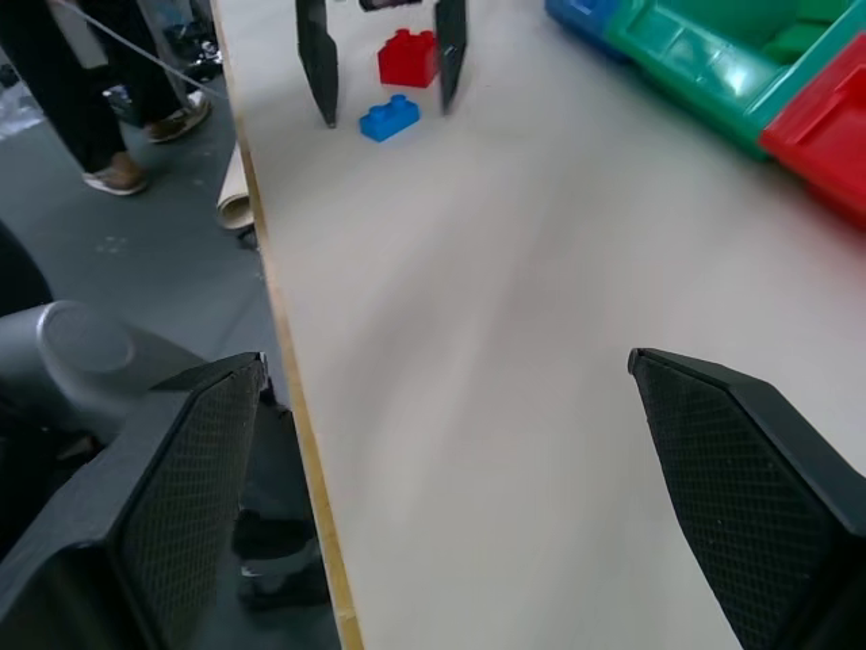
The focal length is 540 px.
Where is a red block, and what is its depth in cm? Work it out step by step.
Location: (410, 54)
Endpoints: (408, 31), (408, 85)
Span in pixels = 85 − 31 = 54 px
Physical span ≈ 3.3 cm
Distance from the camera = focal length × physical span / span in pixels = 540 × 3.3 / 54 = 33.0 cm
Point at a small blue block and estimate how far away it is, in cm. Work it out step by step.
Location: (393, 118)
Endpoints: (362, 133), (414, 104)
Span in pixels = √((414 − 362)² + (133 − 104)²) = 60 px
Physical span ≈ 3.2 cm
Distance from the camera = focal length × physical span / span in pixels = 540 × 3.2 / 60 = 28.8 cm
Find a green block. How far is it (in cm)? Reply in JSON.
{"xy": [792, 44], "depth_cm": 25.7}
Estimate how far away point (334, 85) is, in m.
0.284
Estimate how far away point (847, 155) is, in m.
0.198
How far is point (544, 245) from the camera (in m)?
0.221
